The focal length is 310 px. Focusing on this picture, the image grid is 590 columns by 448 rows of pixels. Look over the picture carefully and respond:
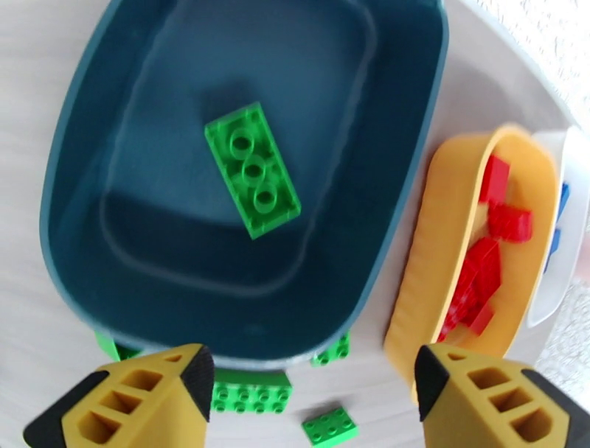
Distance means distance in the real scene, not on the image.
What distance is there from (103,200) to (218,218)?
7.2cm

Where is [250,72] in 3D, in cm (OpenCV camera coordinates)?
(-3.2, -8.7, 16.8)

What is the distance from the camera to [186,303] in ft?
0.528

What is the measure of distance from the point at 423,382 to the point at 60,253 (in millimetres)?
150

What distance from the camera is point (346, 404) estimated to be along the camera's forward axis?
271mm

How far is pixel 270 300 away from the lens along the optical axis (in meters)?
0.193

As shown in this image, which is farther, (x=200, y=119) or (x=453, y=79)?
(x=453, y=79)

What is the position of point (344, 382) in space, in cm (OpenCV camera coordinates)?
(3.7, 15.4, 25.9)

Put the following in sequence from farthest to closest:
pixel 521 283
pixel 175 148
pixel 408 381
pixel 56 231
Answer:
pixel 521 283, pixel 408 381, pixel 175 148, pixel 56 231

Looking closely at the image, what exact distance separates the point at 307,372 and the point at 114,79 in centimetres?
25.2

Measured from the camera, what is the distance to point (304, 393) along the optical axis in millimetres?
244

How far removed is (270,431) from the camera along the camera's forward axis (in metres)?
0.243

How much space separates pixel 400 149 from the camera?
0.516 ft

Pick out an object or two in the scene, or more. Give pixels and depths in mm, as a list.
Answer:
- teal tub (431, 103): 146 mm

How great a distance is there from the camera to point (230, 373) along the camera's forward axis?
0.206m

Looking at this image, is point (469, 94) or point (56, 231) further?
point (469, 94)

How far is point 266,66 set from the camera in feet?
0.559

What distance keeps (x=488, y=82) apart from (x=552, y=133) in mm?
110
